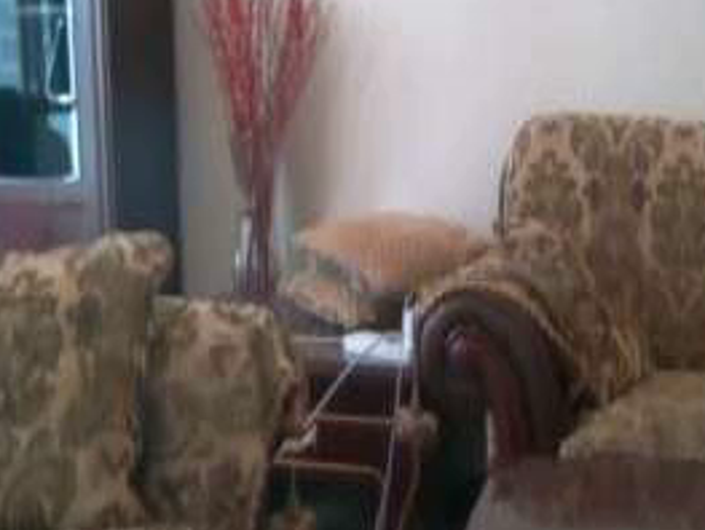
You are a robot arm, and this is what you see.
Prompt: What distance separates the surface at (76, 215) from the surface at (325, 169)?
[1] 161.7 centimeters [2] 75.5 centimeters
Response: 2

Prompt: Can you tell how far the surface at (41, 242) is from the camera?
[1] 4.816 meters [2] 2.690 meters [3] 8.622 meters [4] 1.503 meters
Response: 2

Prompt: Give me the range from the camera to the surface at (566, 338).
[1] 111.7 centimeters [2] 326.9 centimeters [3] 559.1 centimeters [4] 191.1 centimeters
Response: 4

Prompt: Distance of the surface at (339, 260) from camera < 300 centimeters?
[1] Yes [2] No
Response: 1

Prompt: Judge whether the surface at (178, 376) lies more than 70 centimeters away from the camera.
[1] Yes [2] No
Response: 1

